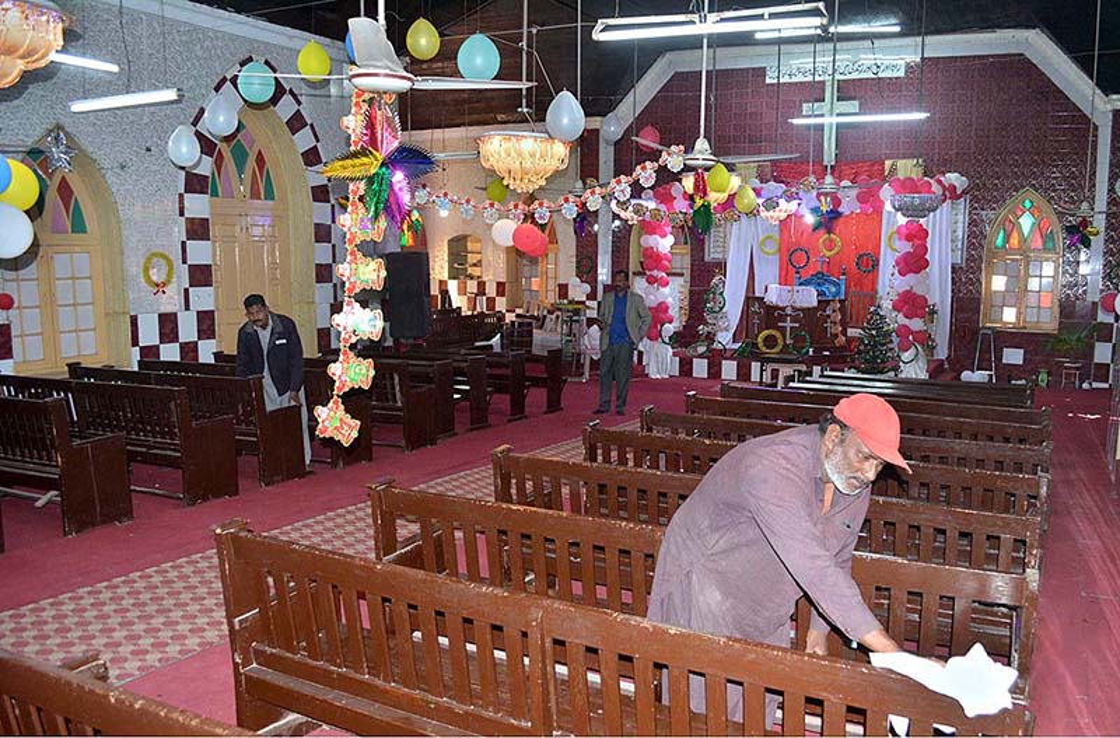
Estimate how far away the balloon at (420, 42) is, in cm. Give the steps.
Endpoints: (422, 17), (422, 61)
True span ~ 35.1 cm
Apparent span = 61 - 17 = 44 px
Focal length ~ 900 px
Distance from the camera = focal length * true span / apparent span = 900 * 35.1 / 44 = 718.0 cm
